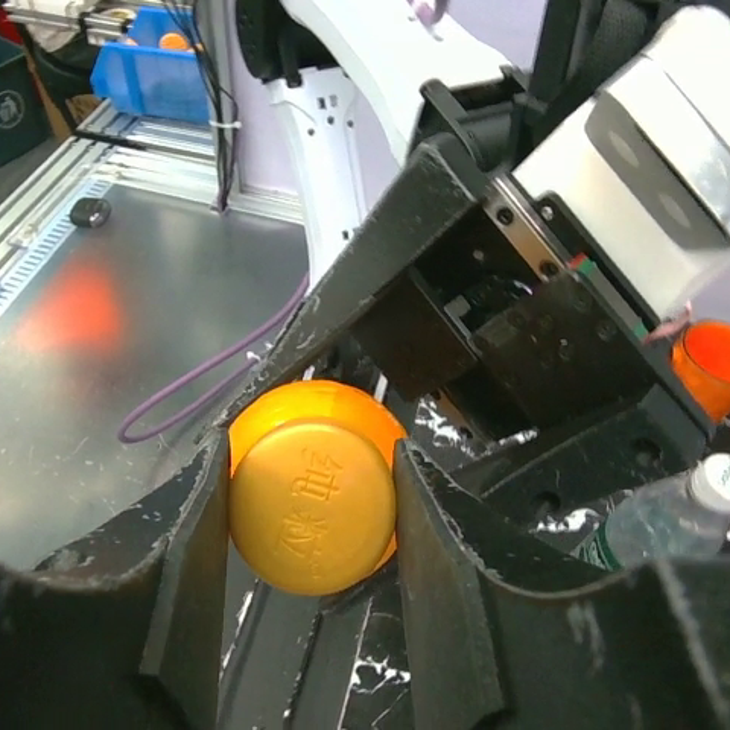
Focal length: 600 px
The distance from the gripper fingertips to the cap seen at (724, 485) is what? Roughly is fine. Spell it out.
three hundred eighteen millimetres
